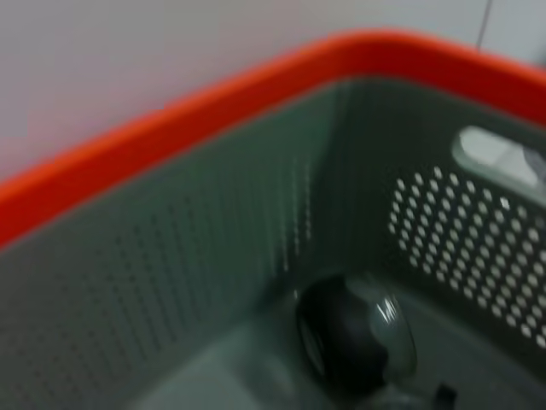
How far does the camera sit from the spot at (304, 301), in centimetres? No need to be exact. 33 centimetres
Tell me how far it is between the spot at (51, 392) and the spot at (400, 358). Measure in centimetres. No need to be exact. 19 centimetres
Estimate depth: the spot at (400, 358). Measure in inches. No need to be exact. 12 inches
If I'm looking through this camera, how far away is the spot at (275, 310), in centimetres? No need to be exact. 37 centimetres
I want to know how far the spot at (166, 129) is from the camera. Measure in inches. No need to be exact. 9 inches
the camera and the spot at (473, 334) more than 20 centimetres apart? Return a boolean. true
